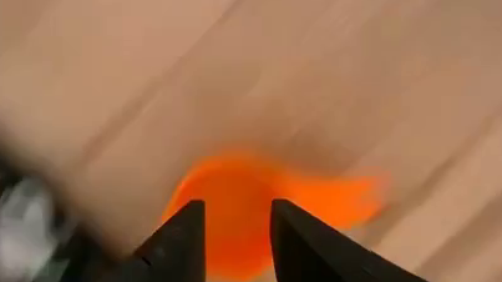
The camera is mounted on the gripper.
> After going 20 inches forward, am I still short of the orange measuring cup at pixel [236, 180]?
no
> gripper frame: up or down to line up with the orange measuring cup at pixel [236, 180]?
down
